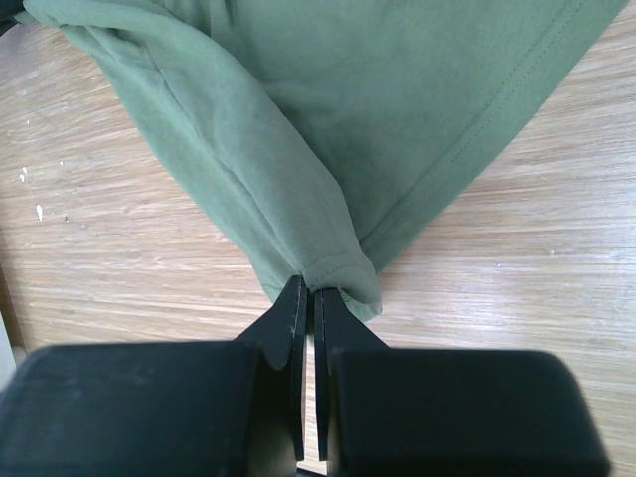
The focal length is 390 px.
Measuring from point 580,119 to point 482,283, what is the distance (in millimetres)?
93

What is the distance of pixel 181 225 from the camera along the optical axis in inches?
12.27

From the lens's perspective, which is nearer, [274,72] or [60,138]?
[274,72]

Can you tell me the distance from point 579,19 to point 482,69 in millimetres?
43

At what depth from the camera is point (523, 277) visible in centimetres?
20.5

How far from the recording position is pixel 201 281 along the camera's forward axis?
0.314m

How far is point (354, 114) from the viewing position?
22.7cm

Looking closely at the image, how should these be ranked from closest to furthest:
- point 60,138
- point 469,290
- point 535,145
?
1. point 535,145
2. point 469,290
3. point 60,138

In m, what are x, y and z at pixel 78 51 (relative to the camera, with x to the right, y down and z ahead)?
(-0.204, -0.158, 0.326)

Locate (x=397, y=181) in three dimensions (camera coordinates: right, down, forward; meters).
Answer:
(0.045, -0.033, 0.224)

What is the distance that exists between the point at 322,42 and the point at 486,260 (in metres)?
0.156

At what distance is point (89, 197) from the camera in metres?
0.358

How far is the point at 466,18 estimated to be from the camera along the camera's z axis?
190mm

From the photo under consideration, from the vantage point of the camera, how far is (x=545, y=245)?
197 millimetres

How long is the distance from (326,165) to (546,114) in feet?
0.392

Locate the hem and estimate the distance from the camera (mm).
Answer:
(333,268), 153 mm

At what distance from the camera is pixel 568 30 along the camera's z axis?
17.5 centimetres

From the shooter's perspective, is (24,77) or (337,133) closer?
(337,133)
